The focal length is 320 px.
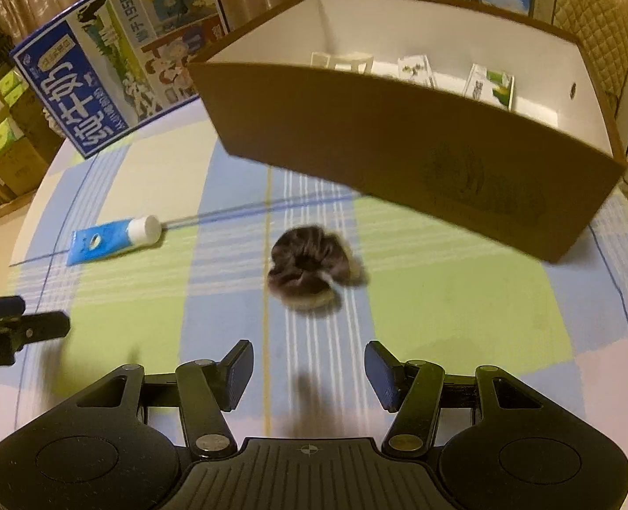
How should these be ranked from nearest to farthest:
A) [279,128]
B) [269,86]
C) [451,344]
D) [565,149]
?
1. [565,149]
2. [451,344]
3. [269,86]
4. [279,128]

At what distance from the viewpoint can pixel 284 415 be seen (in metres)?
0.198

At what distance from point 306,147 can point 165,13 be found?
0.284 m

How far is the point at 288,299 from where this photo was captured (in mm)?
219

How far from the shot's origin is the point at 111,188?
1.181ft

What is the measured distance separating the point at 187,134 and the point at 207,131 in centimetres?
3.1

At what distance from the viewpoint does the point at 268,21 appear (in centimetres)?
30.5

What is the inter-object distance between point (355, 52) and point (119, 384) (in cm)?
48.4

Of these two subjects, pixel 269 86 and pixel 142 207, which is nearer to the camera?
pixel 269 86

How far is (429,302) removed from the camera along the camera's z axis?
22.6cm

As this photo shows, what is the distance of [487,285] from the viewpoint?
0.224 metres

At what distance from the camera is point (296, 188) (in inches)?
11.90

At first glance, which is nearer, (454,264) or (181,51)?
(454,264)

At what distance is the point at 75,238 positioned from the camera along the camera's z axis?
12.62 inches

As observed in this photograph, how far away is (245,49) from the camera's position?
0.972 ft

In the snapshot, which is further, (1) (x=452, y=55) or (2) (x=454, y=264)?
(1) (x=452, y=55)

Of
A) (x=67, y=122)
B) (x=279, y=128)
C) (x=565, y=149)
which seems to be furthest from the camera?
(x=67, y=122)

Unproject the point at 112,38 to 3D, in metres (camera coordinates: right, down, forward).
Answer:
(-0.254, -0.281, 0.294)

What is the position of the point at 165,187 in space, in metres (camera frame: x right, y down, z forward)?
(-0.166, -0.078, 0.338)

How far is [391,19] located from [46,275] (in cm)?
54.1

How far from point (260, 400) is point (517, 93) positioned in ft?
1.466

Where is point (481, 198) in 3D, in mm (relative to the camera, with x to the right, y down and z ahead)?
(121, -41, 214)

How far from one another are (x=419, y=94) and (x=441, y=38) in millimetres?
256
